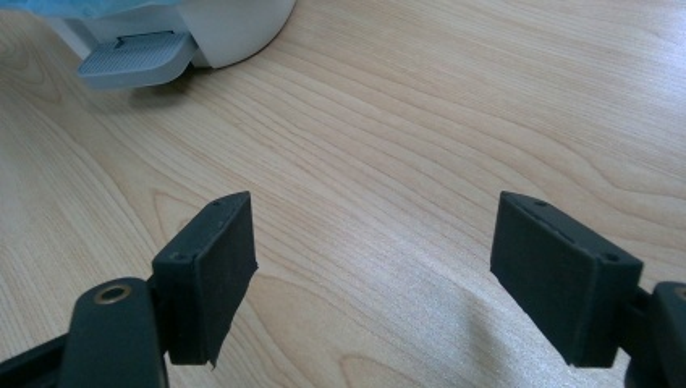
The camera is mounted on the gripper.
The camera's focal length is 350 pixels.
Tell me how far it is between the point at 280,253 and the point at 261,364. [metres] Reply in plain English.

The point at 280,253 and the point at 261,364 sit about 0.044 m from each other.

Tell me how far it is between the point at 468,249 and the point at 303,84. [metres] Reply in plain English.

The point at 468,249 and the point at 303,84 sit about 0.136 m from each other.

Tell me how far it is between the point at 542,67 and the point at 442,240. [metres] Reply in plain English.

The point at 542,67 and the point at 442,240 sit about 0.119 m from each other.

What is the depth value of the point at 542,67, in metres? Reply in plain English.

In this image, the depth of the point at 542,67 is roughly 0.187 m.

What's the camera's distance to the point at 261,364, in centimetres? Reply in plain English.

In this image, the depth of the point at 261,364 is roughly 12.5 cm.

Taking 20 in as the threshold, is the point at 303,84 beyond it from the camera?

No

